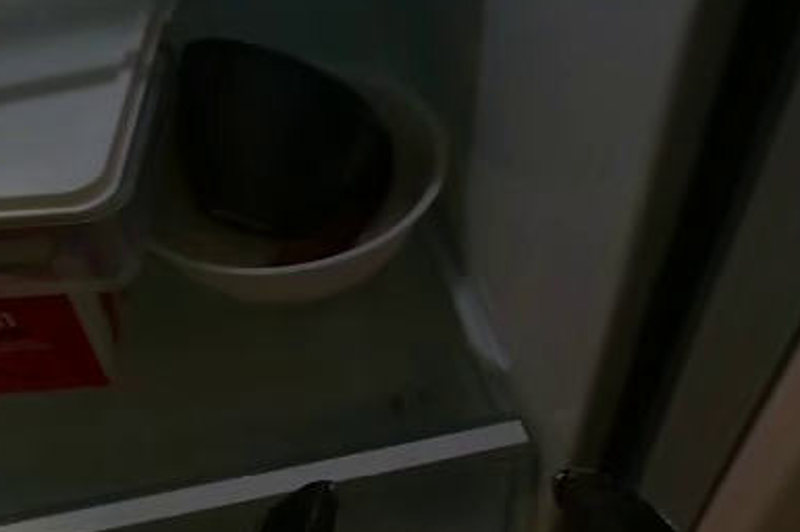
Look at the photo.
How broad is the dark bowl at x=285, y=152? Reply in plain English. Just about 9.3 centimeters.
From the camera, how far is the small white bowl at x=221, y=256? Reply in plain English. It's 35.8 centimeters away.
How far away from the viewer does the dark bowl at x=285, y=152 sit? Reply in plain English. Roughly 36.9 centimeters from the viewpoint.
